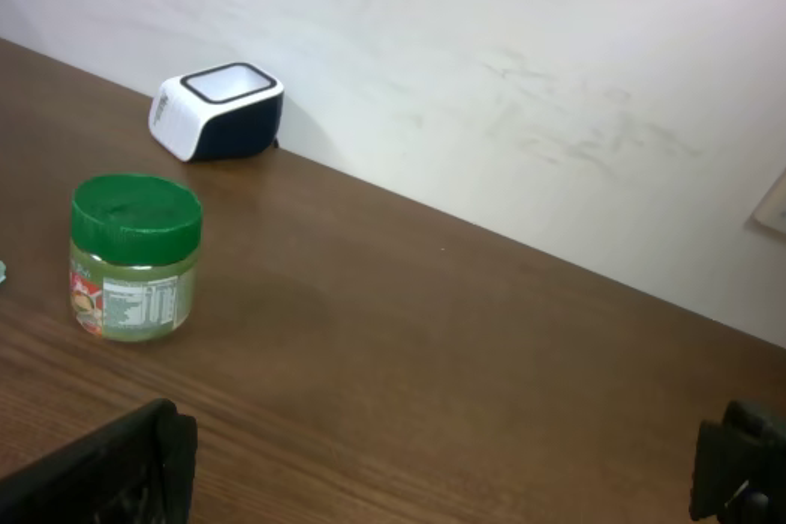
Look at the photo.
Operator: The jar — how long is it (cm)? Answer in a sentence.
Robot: In the real world, the longest dimension of the jar is about 9.9 centimetres.
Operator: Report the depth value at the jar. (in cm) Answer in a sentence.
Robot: The picture puts the jar at a depth of 26.7 centimetres.
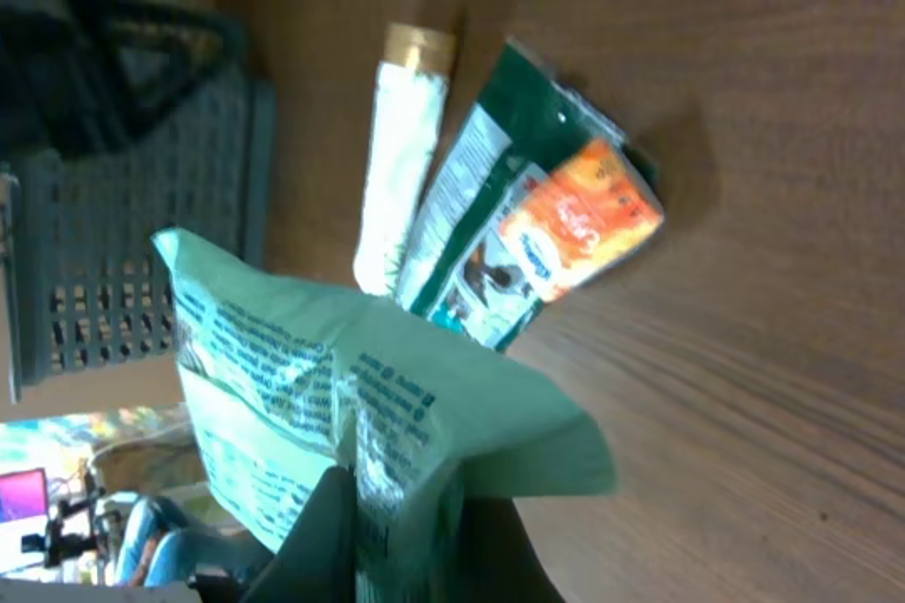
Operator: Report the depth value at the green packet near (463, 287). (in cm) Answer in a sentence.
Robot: The picture puts the green packet near (463, 287) at a depth of 37.0 centimetres.
